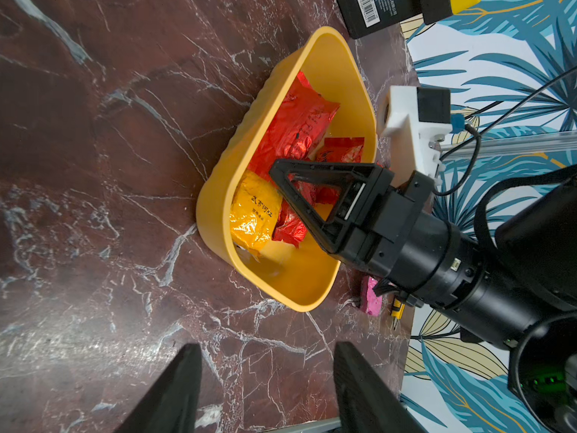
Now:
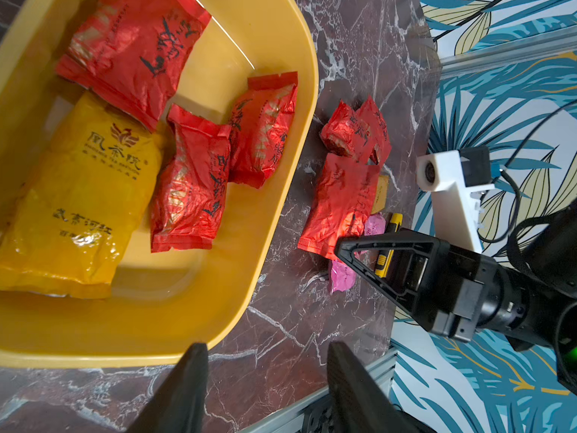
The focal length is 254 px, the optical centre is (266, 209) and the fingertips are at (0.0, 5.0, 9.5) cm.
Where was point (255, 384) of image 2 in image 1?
[301, 384]
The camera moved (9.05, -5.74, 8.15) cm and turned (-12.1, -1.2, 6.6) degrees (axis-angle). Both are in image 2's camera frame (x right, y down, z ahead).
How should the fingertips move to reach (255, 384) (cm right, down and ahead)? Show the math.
In image 1: (301, 384)
Lens distortion: small
With the camera's turn undone = (301, 384) rotated by (12.1, 1.2, -6.6) degrees = (317, 310)
Shift in y = 310 − 384 = -74 px
Pixels from centre = 310 − 209 = 101 px
Depth = (focal length × move down − pixels from centre × move ahead) ÷ shift = (254 × (-5.74) − 101 × 8.15) ÷ (-74) = (-1457.96 − 823.15) ÷ (-74) = -2281.11 ÷ (-74) = 30.8 cm
Right of the camera ≈ -1.4 cm
Down from the camera ≈ 20.0 cm
From the fingertips = (right, down, depth) − fingertips = (-1.4, 20.0, 30.8) − (0.0, 5.0, 9.5) = (-1.4, 15.0, 21.3) cm
Between the fingers? no
